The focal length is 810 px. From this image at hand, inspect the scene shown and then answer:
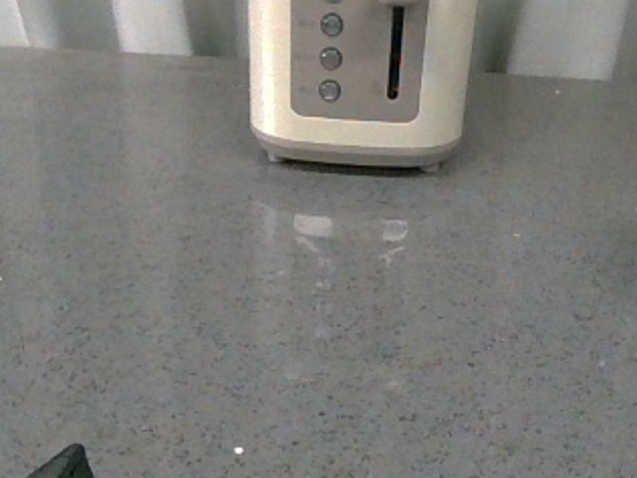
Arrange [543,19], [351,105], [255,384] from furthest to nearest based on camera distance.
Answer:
1. [543,19]
2. [351,105]
3. [255,384]

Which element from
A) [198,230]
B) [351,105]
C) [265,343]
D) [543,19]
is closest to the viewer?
[265,343]

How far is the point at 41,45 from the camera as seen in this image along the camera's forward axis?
857 mm

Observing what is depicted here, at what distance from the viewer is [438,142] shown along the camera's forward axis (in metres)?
0.549

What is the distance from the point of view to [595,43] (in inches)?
30.56

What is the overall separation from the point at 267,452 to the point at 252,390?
41 millimetres

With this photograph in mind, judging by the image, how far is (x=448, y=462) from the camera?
311mm

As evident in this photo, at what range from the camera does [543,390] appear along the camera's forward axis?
13.92 inches

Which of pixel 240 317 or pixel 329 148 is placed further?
pixel 329 148

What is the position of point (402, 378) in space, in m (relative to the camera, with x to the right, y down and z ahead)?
(0.038, 0.063, 0.362)

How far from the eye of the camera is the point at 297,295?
0.427m

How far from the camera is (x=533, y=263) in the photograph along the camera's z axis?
463 mm

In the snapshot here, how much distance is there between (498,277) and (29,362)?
0.817 feet

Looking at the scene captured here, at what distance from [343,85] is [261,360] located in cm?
22.3

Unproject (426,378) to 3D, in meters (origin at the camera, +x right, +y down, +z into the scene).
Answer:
(0.049, 0.064, 0.362)

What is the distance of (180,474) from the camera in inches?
11.98

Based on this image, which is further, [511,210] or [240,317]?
[511,210]

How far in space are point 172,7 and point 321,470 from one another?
61.1 centimetres

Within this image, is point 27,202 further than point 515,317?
Yes

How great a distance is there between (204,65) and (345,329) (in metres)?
0.500

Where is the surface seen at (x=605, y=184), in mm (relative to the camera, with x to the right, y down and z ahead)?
(205, -38, 571)

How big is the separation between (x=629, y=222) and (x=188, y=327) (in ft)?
0.962

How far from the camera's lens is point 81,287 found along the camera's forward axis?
1.425 ft
